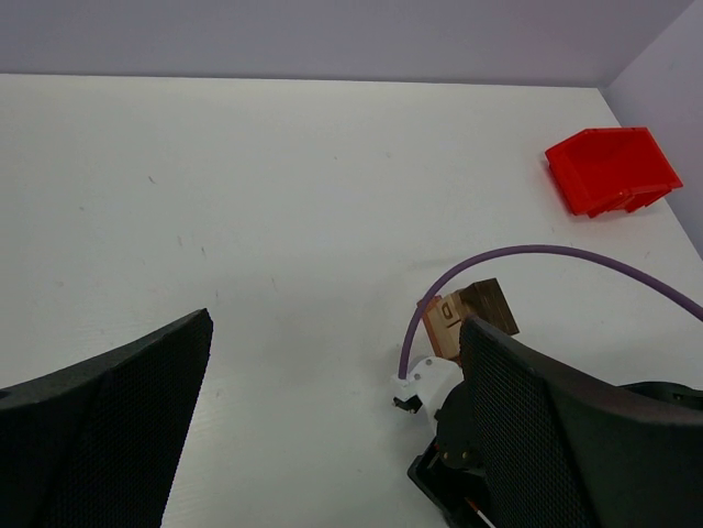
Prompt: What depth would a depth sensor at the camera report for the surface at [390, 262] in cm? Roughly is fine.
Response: Approximately 55 cm.

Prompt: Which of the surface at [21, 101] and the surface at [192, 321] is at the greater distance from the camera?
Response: That would be the surface at [21, 101].

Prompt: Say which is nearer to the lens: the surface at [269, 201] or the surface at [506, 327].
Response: That's the surface at [506, 327].

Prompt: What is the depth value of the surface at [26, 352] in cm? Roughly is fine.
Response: Roughly 40 cm from the viewpoint.

